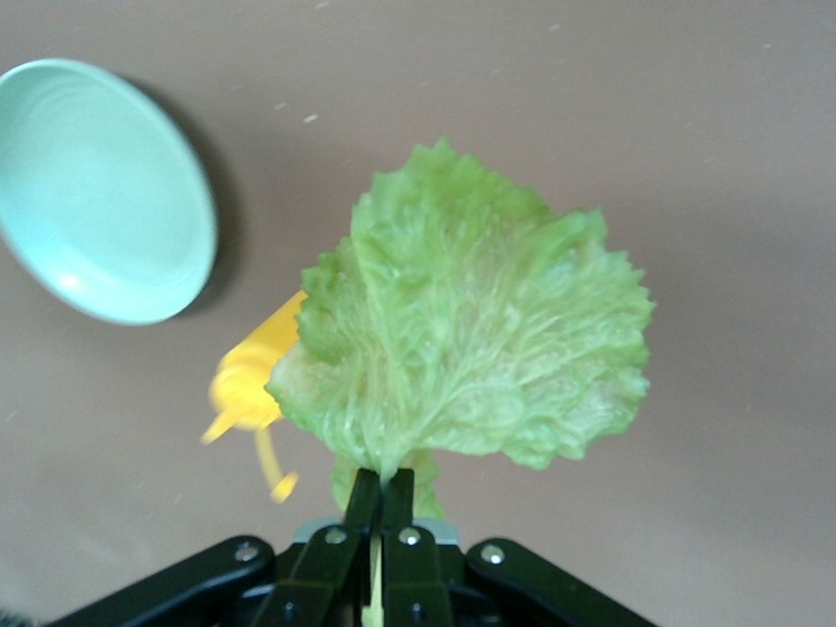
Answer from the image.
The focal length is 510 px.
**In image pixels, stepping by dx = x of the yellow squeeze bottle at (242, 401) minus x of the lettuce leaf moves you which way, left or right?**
left

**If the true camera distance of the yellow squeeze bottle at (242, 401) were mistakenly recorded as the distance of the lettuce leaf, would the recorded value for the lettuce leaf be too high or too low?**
too high

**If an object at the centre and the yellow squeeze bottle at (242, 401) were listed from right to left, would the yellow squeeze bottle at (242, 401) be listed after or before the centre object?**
after

